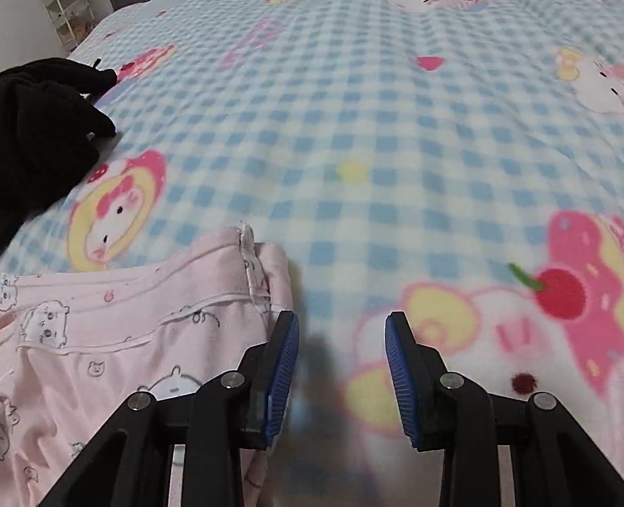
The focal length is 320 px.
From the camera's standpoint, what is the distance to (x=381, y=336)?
0.438ft

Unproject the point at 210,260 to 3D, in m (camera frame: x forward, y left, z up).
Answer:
(0.137, 0.045, -0.003)

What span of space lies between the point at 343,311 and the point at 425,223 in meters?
0.07

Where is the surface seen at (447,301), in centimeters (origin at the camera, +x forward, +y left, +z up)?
(13.6, -6.2, -2.3)

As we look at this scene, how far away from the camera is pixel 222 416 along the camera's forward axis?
0.212ft

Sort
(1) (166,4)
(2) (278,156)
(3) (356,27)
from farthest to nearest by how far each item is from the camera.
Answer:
1. (1) (166,4)
2. (3) (356,27)
3. (2) (278,156)

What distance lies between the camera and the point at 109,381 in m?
0.12

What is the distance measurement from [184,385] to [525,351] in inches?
5.69

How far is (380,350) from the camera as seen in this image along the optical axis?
0.13m

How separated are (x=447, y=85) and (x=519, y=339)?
213 mm

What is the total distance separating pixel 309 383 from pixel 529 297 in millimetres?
112

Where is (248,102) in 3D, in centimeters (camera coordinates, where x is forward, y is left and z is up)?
(25.6, 5.9, 13.3)

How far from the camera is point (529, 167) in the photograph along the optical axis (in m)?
0.17

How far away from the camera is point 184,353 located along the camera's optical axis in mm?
116

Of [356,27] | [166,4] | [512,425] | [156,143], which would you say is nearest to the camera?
[512,425]

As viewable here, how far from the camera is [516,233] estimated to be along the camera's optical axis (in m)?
0.15

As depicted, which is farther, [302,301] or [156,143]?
[156,143]

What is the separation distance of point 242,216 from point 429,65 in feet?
0.74

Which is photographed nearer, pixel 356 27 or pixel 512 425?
pixel 512 425

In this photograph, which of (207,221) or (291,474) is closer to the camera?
(291,474)

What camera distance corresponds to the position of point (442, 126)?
19.9cm

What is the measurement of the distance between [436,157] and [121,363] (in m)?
0.21

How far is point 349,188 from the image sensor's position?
0.593 feet
